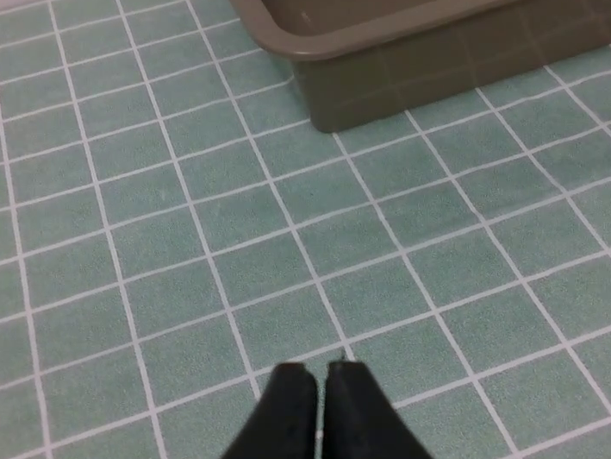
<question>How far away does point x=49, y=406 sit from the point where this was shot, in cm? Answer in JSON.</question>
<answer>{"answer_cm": 35.5}</answer>
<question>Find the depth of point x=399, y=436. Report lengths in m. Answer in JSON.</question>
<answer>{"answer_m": 0.092}</answer>
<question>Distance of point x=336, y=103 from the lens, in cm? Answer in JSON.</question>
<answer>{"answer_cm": 43.4}</answer>
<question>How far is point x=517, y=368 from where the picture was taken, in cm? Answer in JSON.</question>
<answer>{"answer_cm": 35.7}</answer>
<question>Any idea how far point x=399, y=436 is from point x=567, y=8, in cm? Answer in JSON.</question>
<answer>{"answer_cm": 40.0}</answer>
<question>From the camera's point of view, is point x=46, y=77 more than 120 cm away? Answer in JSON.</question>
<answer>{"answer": false}</answer>
